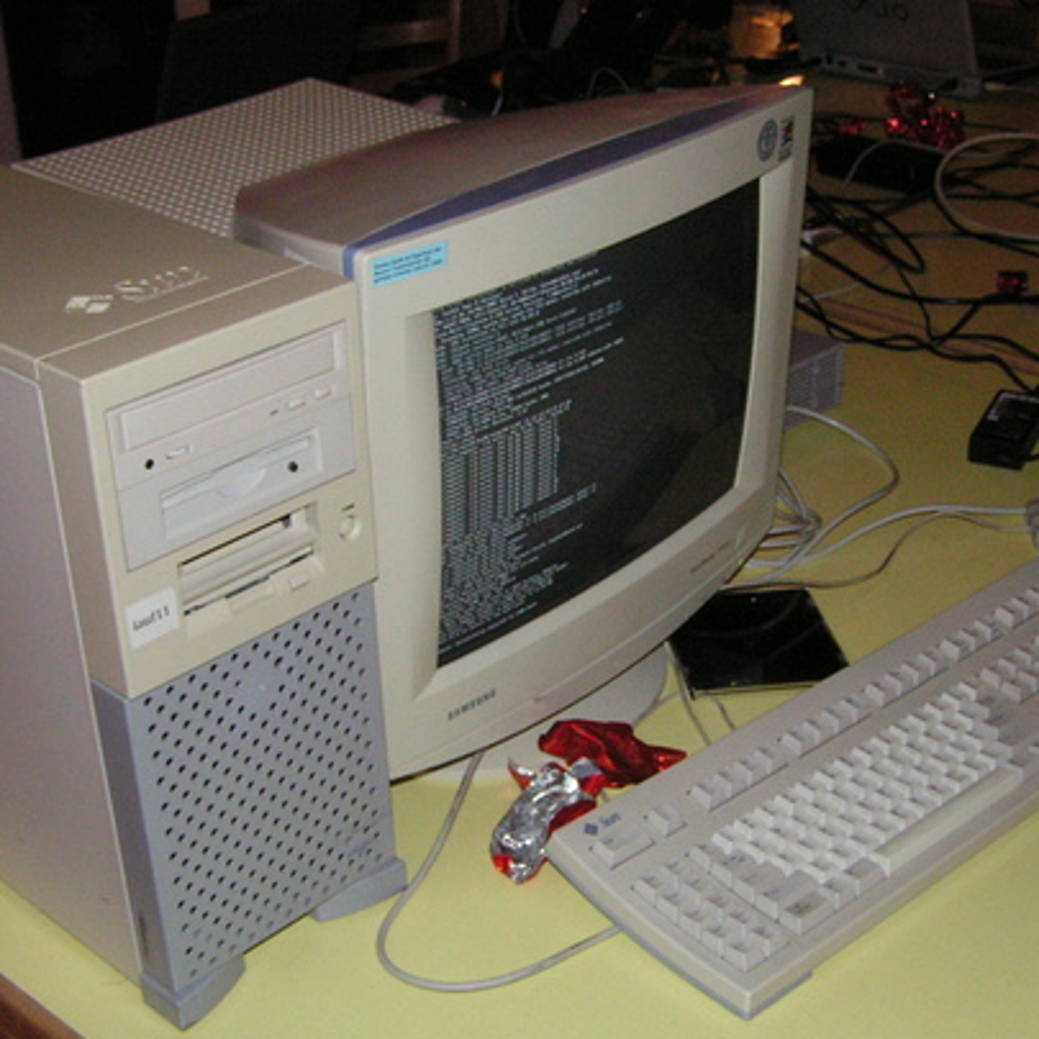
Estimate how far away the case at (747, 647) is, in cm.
137.2
